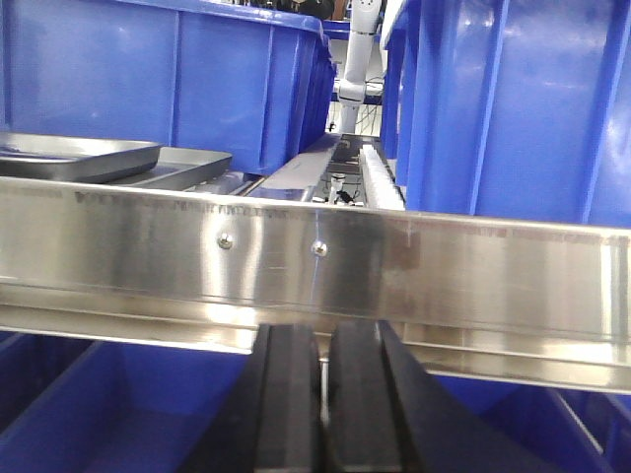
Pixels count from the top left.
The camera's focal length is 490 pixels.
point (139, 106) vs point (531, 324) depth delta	26 cm.
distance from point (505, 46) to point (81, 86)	45 cm.
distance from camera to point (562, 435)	80 cm.
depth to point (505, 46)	27 cm.
